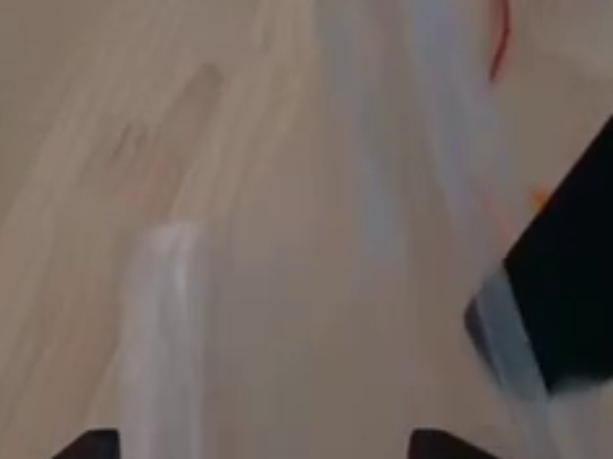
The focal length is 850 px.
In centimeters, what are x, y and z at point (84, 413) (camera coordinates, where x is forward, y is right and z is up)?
(21.7, -5.9, -4.9)

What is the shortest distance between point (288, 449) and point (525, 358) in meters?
0.14

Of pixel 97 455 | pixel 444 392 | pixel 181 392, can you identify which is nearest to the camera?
pixel 97 455

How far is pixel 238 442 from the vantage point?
0.741 feet

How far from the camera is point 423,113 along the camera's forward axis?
0.29 meters

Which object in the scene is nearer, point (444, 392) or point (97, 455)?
point (97, 455)

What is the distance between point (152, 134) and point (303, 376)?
3.42 inches

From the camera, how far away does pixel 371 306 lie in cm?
25.6

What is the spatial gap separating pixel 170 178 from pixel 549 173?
12.7 centimetres

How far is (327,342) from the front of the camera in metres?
0.25

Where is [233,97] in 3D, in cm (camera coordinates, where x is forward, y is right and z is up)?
(27.2, -2.4, 4.1)

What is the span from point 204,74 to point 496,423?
0.14m

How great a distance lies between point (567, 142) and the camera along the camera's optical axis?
304 millimetres

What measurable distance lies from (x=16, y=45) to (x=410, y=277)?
0.14m

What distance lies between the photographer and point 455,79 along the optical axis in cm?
30.1

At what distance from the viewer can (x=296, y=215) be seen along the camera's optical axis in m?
0.26

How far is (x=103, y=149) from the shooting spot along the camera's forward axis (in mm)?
251

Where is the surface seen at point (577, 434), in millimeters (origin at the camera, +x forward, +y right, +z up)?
(259, 80, -61)

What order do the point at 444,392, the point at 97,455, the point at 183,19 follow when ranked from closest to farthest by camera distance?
1. the point at 97,455
2. the point at 444,392
3. the point at 183,19

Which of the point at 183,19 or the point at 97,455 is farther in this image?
the point at 183,19

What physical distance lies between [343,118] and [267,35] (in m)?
0.04

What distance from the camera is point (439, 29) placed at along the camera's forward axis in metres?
0.31
